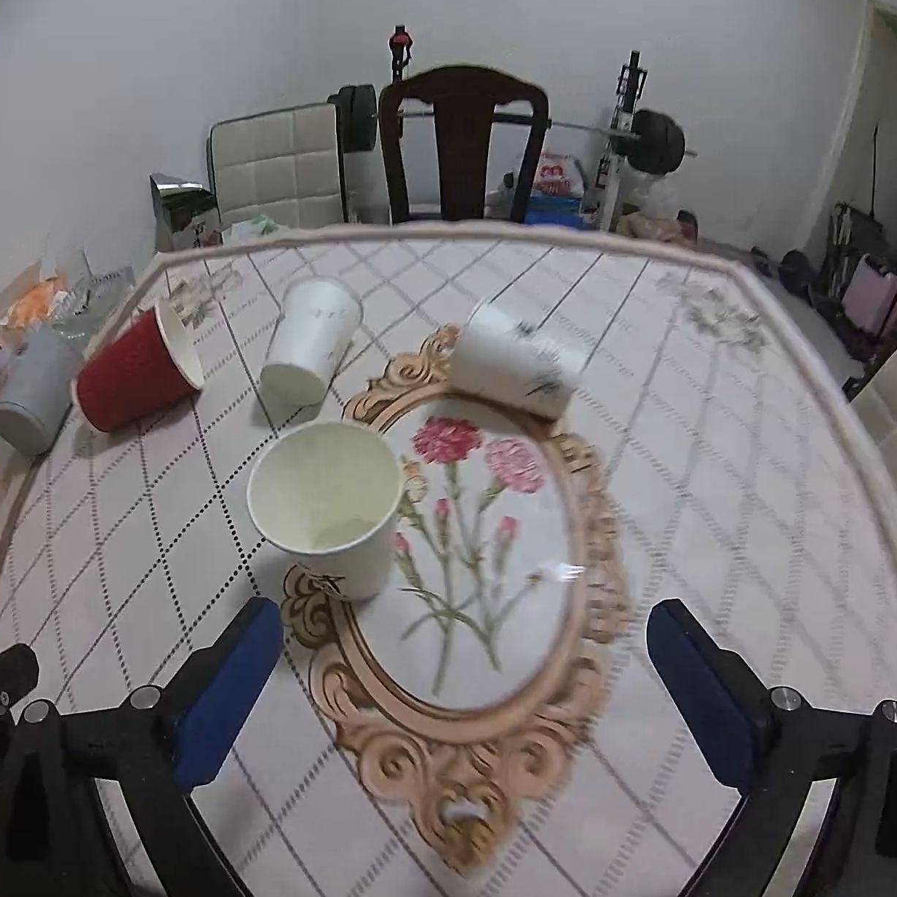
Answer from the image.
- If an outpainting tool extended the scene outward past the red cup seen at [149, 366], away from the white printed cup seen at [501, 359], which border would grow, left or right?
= left
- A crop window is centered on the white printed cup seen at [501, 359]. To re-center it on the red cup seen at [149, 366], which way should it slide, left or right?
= left
